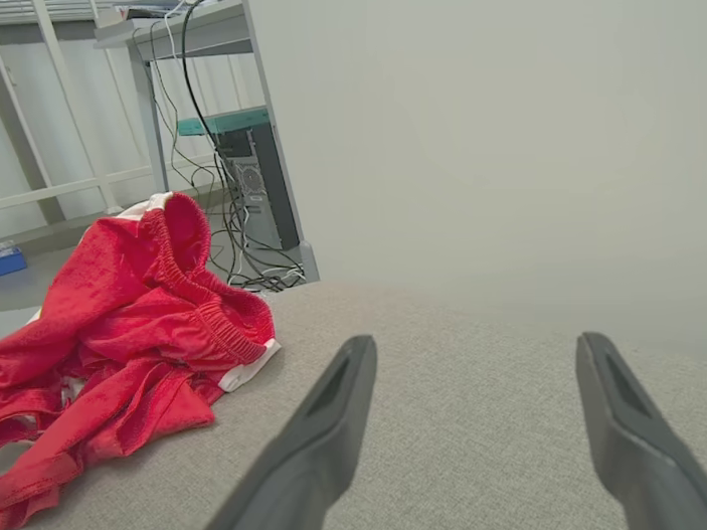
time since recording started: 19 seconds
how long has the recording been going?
it's been going for 19 seconds.
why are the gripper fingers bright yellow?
they aren't yellow, the gripper fingers are grey.
Is pixel <109, 512> further away from the camera than the garment seen at <116, 347>? Answer yes or no.
No.
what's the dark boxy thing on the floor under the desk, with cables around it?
a computer tower
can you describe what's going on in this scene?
a gripper with two fingers is held over a grey fabric-like surface, with a crumpled piece of clothing lying on the left. behind it there's a plain pale panel, and off to the side a desk with a tangle of cables and some computer gear underneath.
